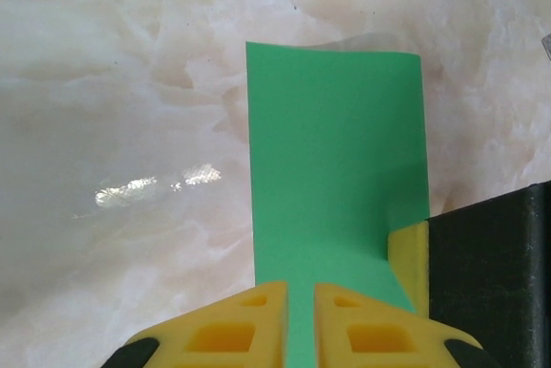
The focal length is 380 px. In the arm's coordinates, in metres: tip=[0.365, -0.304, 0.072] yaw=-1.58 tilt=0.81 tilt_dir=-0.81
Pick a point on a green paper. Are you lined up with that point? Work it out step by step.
Green paper: pixel (335, 169)
Going straight down, the gripper lands at: (211, 264)
Error right in the image ≈ 0.058 m
Error up in the image ≈ 0.038 m
Image right, in the arm's axes = (cos(yaw), sin(yaw)) = (cos(-1.58), sin(-1.58)) = (-0.009, -1.000)
Image up, in the arm's axes = (-sin(yaw), cos(yaw)) = (1.000, -0.009)
Move = error right × image right + error up × image up = 0.058 × (-0.009, -1.000) + 0.038 × (1.000, -0.009) = (0.037, -0.058) m
Goal = tip + move = (0.365, -0.304) + (0.037, -0.058) = (0.402, -0.362) m
Length of the move = √(0.037² + (-0.058)²) = 0.069 m
Lined up (within 0.02 m)? 0.069 ≥ 0.02, so no
